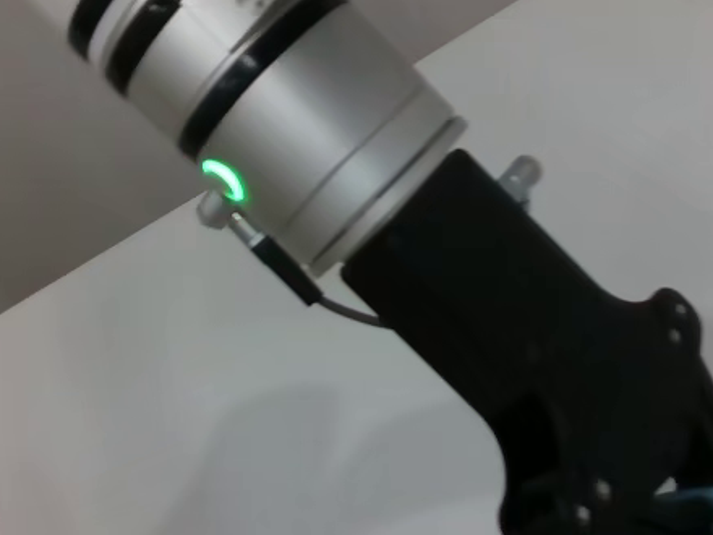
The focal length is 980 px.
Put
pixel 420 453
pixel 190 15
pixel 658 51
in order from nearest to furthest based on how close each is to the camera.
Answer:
pixel 190 15
pixel 420 453
pixel 658 51

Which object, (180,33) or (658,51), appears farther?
(658,51)

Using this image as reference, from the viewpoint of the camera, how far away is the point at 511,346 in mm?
257

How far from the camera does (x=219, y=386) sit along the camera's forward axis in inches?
22.15

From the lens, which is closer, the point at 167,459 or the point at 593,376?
the point at 593,376

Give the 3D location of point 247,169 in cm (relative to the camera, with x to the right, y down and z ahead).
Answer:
(-2.9, -2.6, 26.1)

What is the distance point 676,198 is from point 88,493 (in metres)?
0.357

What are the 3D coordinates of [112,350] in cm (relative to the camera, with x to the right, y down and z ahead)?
(-15.5, 5.4, 63.5)

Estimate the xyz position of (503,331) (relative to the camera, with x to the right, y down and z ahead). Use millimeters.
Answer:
(39, 17, 257)

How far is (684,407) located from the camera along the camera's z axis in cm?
26.6

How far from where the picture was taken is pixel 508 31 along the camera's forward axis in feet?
2.419

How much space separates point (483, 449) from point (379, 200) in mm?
222

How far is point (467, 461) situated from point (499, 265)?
20.7 cm

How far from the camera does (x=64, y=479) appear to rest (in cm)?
56.0

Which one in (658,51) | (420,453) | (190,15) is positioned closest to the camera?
(190,15)

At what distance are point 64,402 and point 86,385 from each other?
0.056 ft

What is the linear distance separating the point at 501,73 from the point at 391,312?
18.20 inches

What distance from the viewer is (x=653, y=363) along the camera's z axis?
265mm

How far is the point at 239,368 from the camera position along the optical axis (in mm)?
568

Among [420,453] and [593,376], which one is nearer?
[593,376]

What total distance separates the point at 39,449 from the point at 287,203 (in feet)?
1.282

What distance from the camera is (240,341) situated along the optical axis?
58.6 cm

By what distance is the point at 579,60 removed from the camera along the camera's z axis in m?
0.667
